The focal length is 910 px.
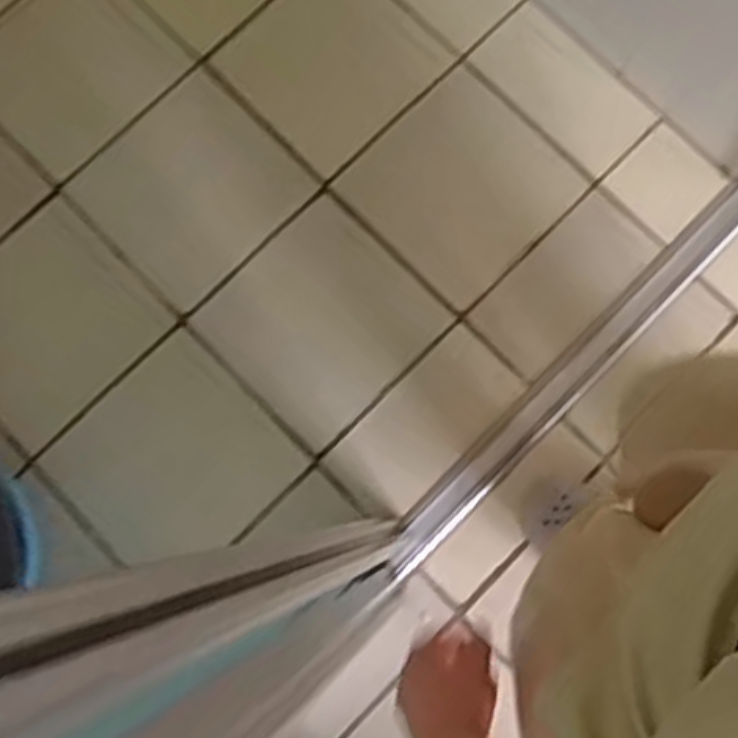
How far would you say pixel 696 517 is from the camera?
50.1cm

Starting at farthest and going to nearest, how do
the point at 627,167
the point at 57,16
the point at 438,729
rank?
the point at 57,16, the point at 627,167, the point at 438,729

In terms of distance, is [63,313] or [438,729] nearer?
[438,729]

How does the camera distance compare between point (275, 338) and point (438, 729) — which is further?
point (275, 338)

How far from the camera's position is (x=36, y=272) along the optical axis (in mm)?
1519

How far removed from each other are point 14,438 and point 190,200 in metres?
0.437

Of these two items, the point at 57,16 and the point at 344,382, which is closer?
the point at 344,382

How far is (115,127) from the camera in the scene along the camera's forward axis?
153.4cm

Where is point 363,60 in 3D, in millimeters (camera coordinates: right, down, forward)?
(-8, -507, 1479)

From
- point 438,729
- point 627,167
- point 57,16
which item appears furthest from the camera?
point 57,16

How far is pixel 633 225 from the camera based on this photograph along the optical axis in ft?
4.527

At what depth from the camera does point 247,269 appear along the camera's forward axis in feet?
4.803

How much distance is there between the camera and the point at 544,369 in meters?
1.368

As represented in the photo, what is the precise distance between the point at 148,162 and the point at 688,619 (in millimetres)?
1280

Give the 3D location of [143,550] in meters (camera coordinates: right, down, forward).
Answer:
(-0.305, 0.247, 1.359)

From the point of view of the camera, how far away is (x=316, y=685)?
131.5 centimetres

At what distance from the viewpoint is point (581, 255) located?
139.1cm

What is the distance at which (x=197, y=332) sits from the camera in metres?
1.455

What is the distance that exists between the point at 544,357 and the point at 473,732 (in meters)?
0.893

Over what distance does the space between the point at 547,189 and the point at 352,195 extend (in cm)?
30.8

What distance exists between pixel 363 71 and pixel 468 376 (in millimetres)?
530

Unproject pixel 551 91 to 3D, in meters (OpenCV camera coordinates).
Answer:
(0.293, -0.446, 1.414)

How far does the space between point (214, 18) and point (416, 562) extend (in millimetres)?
930
